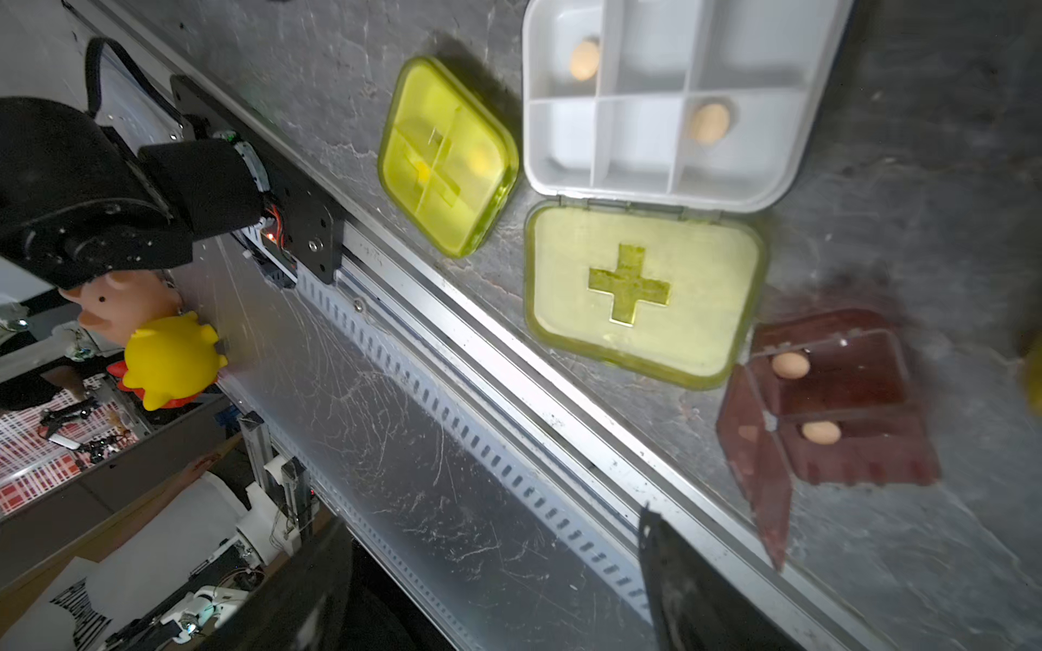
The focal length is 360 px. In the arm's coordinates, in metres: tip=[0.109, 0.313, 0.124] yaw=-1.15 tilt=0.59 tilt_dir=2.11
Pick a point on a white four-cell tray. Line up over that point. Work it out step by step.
White four-cell tray: at (743, 55)
Where the gripper would land: (637, 329)
Error right in the image ≈ 0.017 m
Error up in the image ≈ 0.103 m
Image right, in the arm's axes = (cos(yaw), sin(yaw)) = (cos(-1.15), sin(-1.15)) = (0.408, -0.913)
Image up, in the arm's axes = (-sin(yaw), cos(yaw)) = (0.913, 0.408)
Move = error right * image right + error up * image up = 0.017 * (0.408, -0.913) + 0.103 * (0.913, 0.408) = (0.101, 0.027) m
Goal = tip + move = (0.109, 0.313) + (0.101, 0.027) = (0.210, 0.340) m
Length of the move = sqrt(0.101^2 + 0.027^2) = 0.105 m
Lined up before the move (within 0.02 m)? 0.105 >= 0.02, so no
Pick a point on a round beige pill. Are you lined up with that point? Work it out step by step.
Round beige pill: at (584, 66)
Where the gripper would land: (637, 329)
Error right in the image ≈ -0.039 m
Error up in the image ≈ 0.102 m
Image right, in the arm's axes = (cos(yaw), sin(yaw)) = (cos(-1.15), sin(-1.15)) = (0.408, -0.913)
Image up, in the arm's axes = (-sin(yaw), cos(yaw)) = (0.913, 0.408)
Move = error right * image right + error up * image up = -0.039 * (0.408, -0.913) + 0.102 * (0.913, 0.408) = (0.077, 0.077) m
Goal = tip + move = (0.109, 0.313) + (0.077, 0.077) = (0.186, 0.390) m
Length of the move = sqrt(0.077^2 + 0.077^2) = 0.109 m
Lined up (within 0.02 m)? 0.109 >= 0.02, so no
